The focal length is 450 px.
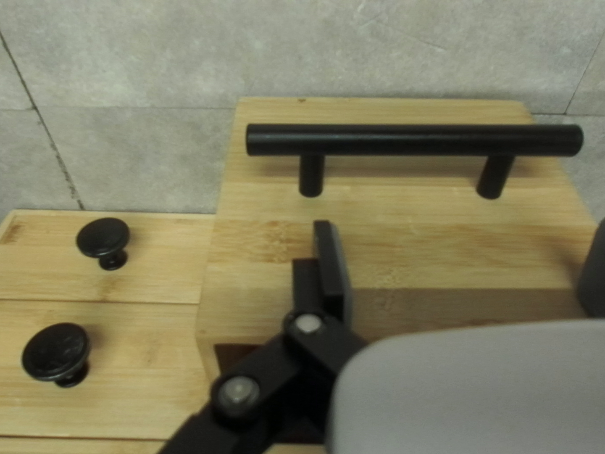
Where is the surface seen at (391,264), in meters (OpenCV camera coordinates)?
(0.032, 0.013, 0.161)

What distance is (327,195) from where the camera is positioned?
18.4 centimetres

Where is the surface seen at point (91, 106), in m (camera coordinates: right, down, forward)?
(-0.124, -0.071, 0.265)

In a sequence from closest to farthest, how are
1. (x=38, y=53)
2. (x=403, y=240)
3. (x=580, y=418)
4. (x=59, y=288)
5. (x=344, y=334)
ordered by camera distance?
(x=580, y=418) < (x=344, y=334) < (x=403, y=240) < (x=38, y=53) < (x=59, y=288)

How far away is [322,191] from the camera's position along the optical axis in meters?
0.185

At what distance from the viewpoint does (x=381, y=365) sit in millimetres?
77

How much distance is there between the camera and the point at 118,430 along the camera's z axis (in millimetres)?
213

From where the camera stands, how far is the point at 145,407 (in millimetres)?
221

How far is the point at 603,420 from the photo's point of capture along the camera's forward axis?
6.6cm

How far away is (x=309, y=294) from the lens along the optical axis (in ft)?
0.403

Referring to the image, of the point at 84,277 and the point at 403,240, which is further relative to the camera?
the point at 84,277

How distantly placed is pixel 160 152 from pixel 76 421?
159 mm

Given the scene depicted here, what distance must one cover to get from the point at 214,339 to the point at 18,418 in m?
0.146

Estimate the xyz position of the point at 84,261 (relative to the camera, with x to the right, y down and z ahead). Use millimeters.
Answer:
(-137, 21, 282)

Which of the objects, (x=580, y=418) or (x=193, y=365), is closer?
(x=580, y=418)

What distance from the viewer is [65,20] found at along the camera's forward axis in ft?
0.752

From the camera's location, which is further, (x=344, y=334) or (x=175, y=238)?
(x=175, y=238)

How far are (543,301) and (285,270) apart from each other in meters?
0.088

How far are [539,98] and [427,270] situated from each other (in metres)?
0.158

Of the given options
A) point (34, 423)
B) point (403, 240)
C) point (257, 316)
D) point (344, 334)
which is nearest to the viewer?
point (344, 334)

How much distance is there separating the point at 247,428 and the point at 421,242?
3.97 inches

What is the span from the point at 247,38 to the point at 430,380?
209 millimetres

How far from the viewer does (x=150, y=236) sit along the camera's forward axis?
29.9 centimetres
